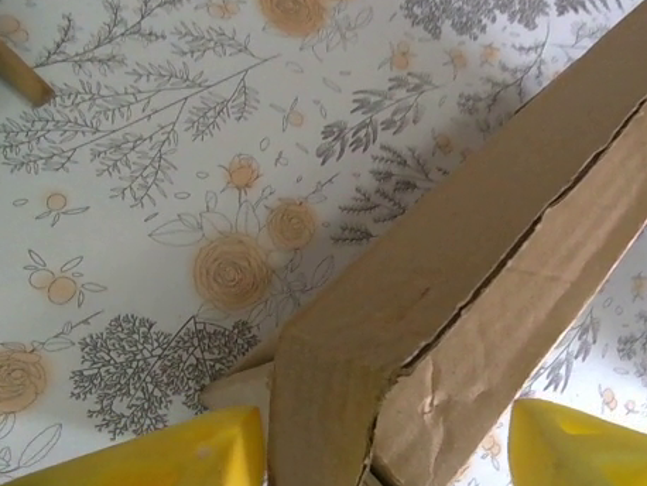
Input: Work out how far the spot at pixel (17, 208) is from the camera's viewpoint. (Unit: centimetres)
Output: 26.7
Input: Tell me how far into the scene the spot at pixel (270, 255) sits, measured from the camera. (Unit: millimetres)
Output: 301
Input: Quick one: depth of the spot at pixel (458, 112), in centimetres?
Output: 36.5
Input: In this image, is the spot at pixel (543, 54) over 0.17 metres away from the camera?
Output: Yes.
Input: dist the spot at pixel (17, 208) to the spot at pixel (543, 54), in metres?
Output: 0.364
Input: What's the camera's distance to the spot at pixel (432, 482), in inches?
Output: 5.0
